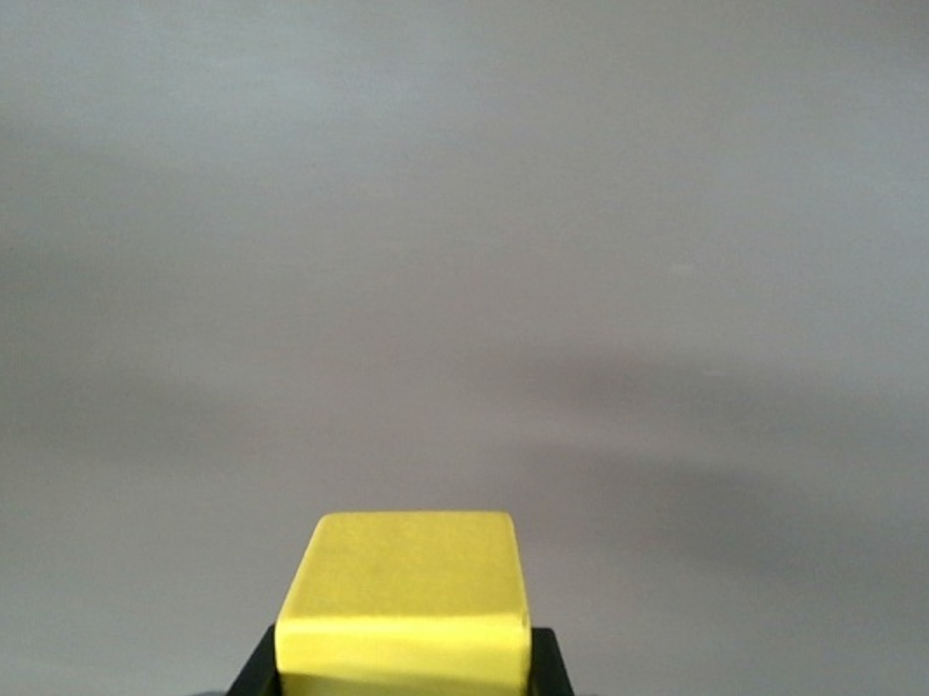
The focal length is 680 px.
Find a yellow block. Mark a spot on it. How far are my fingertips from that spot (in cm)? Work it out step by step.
Where the fingertips would meet: at (415, 665), depth ≈ 16.4 cm
Yellow block: at (404, 655), depth ≈ 13.0 cm
Forward = object depth - fingertip depth = 13.0 - 16.4 = -3.4 cm
Right of the fingertips ≈ 0.0 cm
Down from the fingertips ≈ -1.4 cm
Distance = √(forward² + right² + down²) = √((-3.4)² + 0.0² + (-1.4)²) = 3.7 cm
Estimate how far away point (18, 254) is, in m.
0.43
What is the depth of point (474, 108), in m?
0.38
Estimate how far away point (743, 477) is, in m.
0.44
